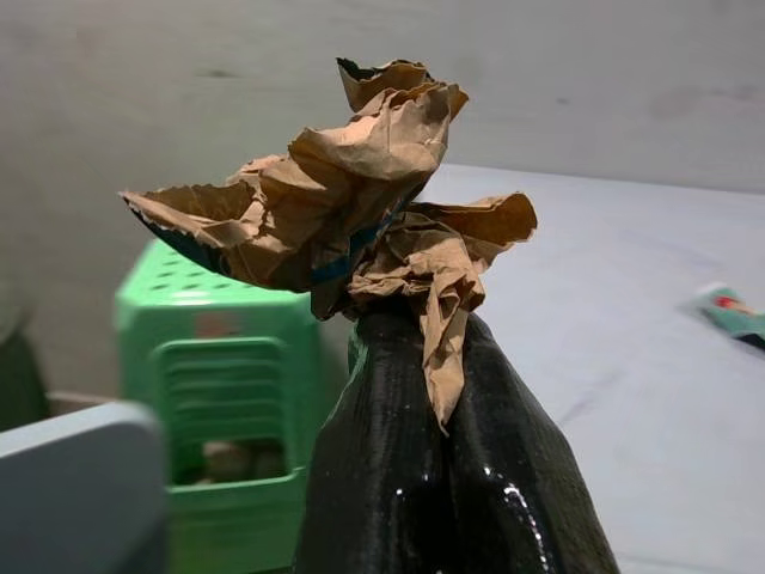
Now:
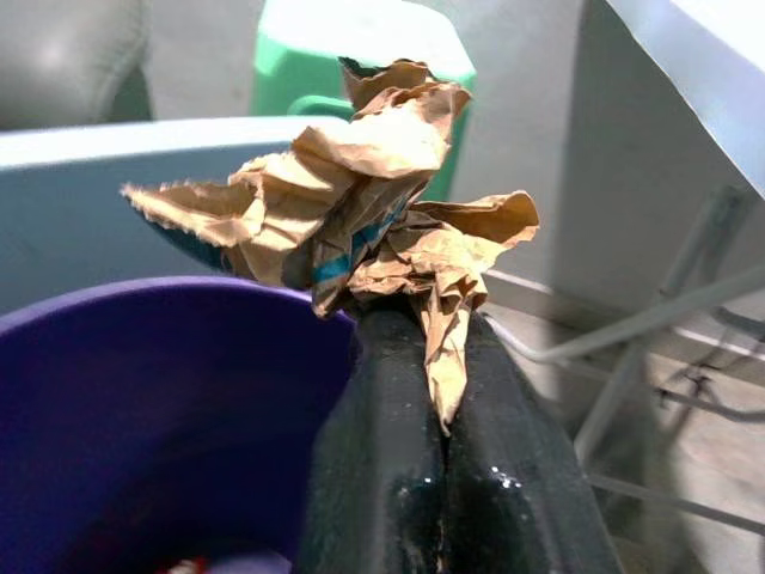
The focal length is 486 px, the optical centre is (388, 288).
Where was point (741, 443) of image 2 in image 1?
out of view
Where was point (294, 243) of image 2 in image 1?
moved
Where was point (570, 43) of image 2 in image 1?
hidden
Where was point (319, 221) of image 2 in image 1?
moved
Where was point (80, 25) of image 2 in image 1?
out of view
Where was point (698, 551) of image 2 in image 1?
out of view
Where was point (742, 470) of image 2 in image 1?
out of view
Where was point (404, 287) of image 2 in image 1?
moved
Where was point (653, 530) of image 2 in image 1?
out of view
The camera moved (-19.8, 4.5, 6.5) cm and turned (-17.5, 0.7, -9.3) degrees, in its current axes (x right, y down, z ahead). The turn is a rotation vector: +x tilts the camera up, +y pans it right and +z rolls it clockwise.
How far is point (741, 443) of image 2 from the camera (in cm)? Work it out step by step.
In image 1: out of view, so can't triangulate
Depth ~ 99.0 cm
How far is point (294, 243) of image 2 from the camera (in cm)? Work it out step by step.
In image 1: it moved, so can't triangulate
Depth ~ 8.7 cm
